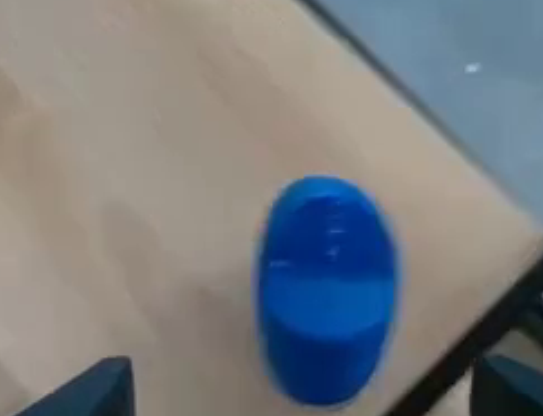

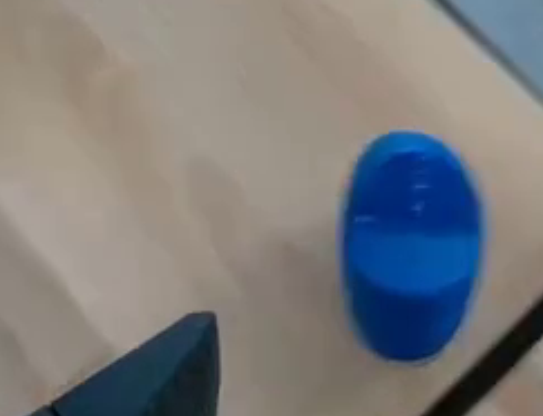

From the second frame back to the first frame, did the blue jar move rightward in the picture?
No
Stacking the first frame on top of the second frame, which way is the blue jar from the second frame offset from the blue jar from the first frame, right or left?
Right
